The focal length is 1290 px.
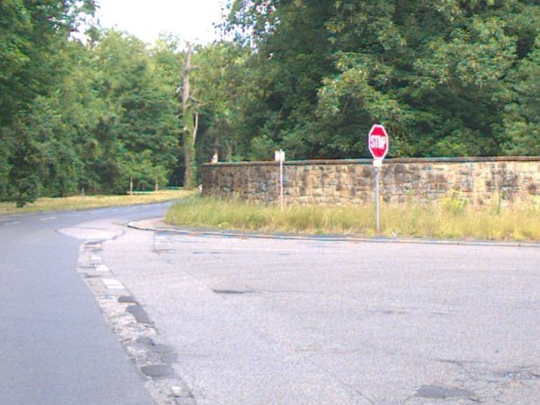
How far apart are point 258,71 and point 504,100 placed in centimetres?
1185

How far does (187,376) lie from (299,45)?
54.9 m

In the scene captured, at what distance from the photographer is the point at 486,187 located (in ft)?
138

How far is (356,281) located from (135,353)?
7.08 m

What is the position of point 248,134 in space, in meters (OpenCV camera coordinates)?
(-1.14, -3.51, 69.88)

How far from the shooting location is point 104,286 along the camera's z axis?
55.1ft

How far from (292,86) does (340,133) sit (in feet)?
11.4

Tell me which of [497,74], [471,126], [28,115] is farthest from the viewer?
[28,115]

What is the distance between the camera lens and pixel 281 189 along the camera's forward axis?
39.3 metres

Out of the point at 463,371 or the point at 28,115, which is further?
the point at 28,115

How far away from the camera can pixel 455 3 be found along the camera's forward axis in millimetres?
62284

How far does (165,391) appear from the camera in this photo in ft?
29.1

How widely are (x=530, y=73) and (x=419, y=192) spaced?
426 inches

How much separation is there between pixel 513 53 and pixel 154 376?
48.5 m

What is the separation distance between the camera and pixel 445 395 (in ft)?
29.6

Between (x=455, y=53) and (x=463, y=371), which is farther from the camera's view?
(x=455, y=53)

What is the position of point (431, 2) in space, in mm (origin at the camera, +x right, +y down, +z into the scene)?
(7062, -8344, 56080)

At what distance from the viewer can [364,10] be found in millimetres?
57799

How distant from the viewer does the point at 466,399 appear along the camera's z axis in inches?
353

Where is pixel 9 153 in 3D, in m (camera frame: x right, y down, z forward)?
(-11.22, -2.02, 55.93)

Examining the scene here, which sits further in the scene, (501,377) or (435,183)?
(435,183)

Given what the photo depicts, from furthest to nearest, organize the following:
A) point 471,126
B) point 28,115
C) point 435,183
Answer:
point 28,115
point 471,126
point 435,183

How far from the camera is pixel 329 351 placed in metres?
11.2
